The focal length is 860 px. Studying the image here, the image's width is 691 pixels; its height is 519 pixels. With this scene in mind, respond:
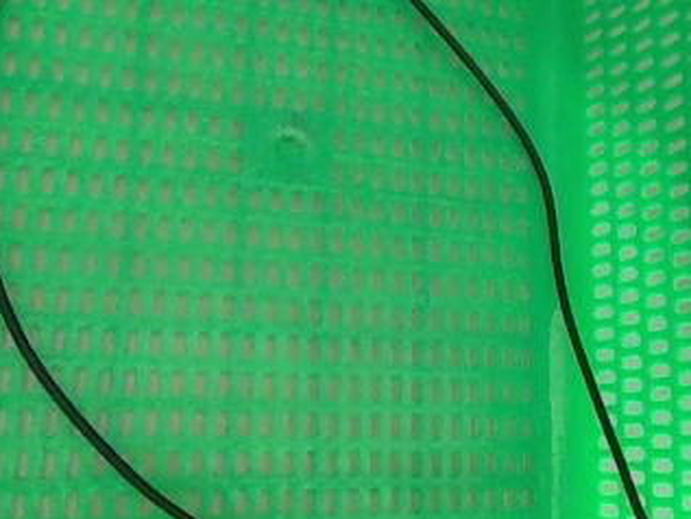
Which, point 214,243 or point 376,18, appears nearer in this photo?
point 214,243

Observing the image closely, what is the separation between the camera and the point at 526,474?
0.276m

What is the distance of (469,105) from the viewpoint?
0.989ft

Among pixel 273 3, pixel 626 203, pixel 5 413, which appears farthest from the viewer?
pixel 273 3

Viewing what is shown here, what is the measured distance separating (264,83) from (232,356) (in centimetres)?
8.9

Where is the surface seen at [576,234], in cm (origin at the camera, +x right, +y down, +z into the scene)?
(8.0, -0.9, 29.1)

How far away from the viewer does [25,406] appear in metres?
0.253

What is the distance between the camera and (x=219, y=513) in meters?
0.257

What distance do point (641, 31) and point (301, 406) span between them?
0.538 ft

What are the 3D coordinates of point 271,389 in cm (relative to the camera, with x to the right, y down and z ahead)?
(-2.2, 4.0, 26.8)

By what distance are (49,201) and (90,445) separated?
7.2 cm

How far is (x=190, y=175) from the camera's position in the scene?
278mm

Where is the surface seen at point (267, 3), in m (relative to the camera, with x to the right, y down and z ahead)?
(-0.025, -0.084, 0.296)

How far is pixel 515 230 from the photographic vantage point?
0.964ft

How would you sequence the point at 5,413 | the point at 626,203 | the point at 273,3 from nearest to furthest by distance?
the point at 5,413, the point at 626,203, the point at 273,3

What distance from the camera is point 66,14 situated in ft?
0.924

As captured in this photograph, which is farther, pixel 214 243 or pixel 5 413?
pixel 214 243

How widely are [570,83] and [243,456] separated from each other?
17.1 cm

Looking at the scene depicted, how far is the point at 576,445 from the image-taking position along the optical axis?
0.274 meters

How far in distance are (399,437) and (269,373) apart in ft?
0.150

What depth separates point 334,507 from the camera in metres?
0.263
